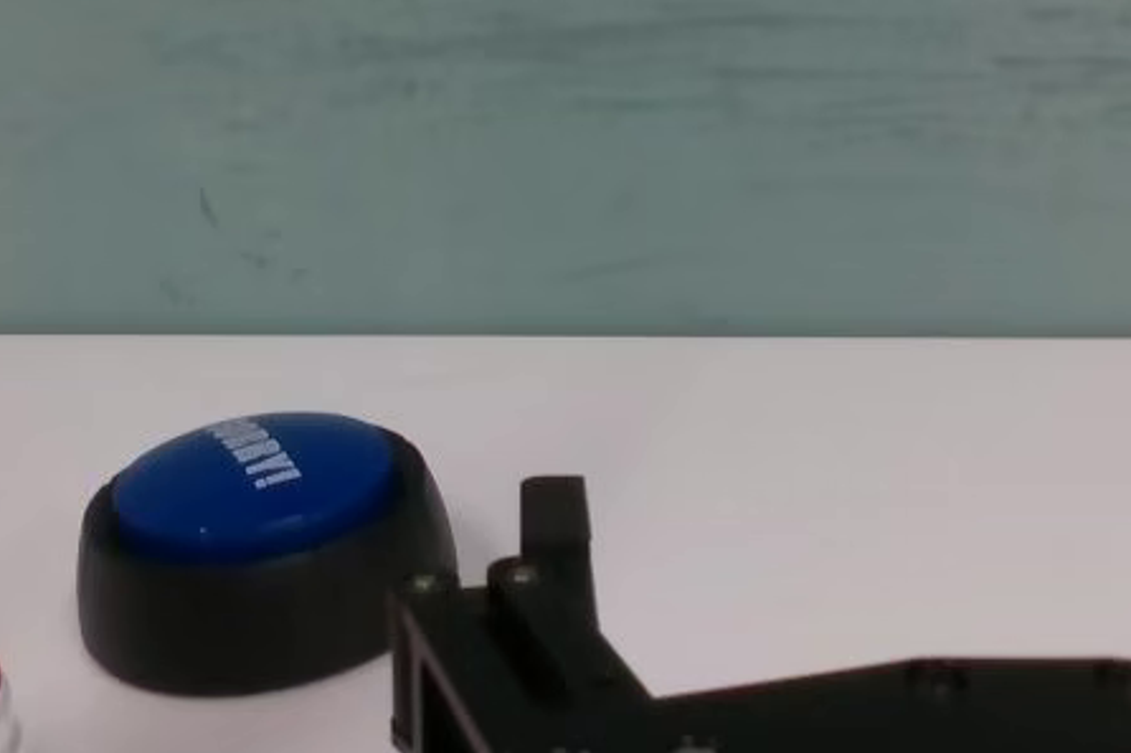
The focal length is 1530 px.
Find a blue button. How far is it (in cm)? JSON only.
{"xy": [262, 485], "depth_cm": 33.6}
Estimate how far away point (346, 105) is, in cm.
51.3
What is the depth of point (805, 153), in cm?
47.7
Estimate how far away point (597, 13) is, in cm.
47.9
